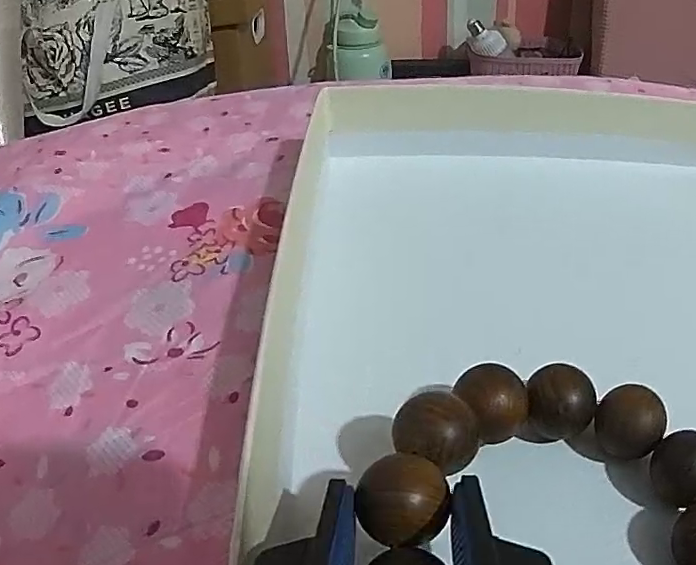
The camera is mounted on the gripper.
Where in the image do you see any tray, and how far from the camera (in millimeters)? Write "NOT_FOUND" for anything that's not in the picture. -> (612, 115), 235 mm
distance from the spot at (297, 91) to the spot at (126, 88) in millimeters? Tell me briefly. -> 395 mm
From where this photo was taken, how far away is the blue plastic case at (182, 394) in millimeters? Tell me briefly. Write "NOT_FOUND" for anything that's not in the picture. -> NOT_FOUND
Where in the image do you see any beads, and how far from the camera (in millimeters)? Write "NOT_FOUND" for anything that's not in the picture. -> (687, 466), 120 mm
